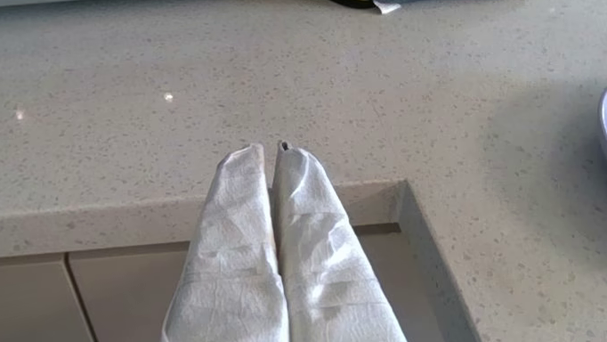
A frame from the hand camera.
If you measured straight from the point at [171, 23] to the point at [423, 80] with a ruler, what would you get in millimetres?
215 mm
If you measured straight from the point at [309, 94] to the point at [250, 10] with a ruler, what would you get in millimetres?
133 mm
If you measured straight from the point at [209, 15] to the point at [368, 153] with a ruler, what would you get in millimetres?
212 mm
